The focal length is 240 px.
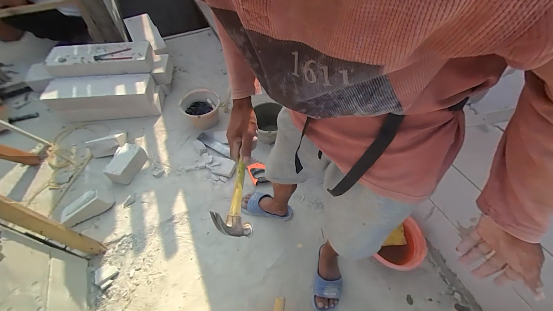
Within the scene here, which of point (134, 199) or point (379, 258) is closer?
point (379, 258)

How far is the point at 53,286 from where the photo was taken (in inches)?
29.41

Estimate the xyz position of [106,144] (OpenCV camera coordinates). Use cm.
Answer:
(-90.0, -5.8, 124.2)

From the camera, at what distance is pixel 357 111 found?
0.30 m

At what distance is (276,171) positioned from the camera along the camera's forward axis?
2.322ft

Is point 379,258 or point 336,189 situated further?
point 379,258

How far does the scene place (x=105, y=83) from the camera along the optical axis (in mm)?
1323

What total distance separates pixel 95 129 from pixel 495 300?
2002 mm

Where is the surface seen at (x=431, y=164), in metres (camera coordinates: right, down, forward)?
(0.255, 0.015, 0.387)

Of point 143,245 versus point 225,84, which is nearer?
point 143,245

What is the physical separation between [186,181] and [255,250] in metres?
0.49

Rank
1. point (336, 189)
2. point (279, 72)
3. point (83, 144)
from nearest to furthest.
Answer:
1. point (279, 72)
2. point (336, 189)
3. point (83, 144)

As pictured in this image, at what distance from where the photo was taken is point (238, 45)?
259 mm

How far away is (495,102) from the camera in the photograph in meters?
0.57

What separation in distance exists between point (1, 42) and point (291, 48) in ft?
8.67

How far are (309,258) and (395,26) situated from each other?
1.03m

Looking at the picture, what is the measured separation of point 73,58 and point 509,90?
1871mm

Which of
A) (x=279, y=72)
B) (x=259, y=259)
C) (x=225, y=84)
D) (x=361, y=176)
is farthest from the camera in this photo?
(x=225, y=84)

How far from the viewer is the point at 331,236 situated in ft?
2.12

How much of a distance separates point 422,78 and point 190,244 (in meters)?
1.08

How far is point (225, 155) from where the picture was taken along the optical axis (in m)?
1.29

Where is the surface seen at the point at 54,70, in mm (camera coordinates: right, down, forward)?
(-1260, -482, 1333)

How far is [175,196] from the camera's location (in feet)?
3.77
